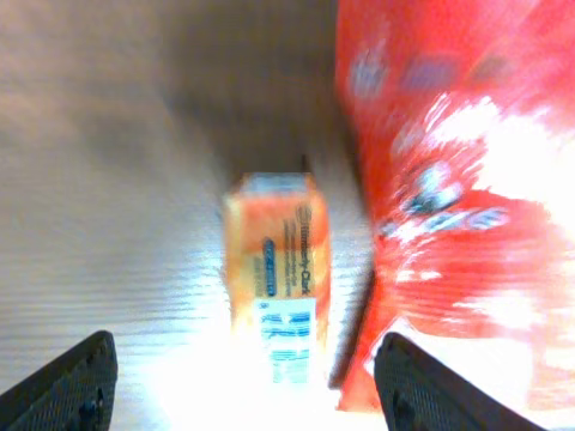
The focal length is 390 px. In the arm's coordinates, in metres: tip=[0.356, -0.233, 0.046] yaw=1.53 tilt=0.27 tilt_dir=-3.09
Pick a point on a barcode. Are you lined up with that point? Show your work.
Barcode: at (285, 316)
Going straight down, the gripper lands at: (239, 346)
Error right in the image ≈ 0.011 m
Error up in the image ≈ 0.009 m
Image right, in the arm's axes = (cos(yaw), sin(yaw)) = (cos(1.53), sin(1.53)) = (0.041, 0.999)
Image up, in the arm's axes = (-sin(yaw), cos(yaw)) = (-0.999, 0.041)
Move = error right × image right + error up × image up = 0.011 × (0.041, 0.999) + 0.009 × (-0.999, 0.041) = (-0.009, 0.011) m
Goal = tip + move = (0.356, -0.233) + (-0.009, 0.011) = (0.347, -0.222) m
Distance to move = √((-0.009)² + 0.011²) = 0.014 m
Lined up (within 0.02 m)? 0.014 < 0.02, so yes
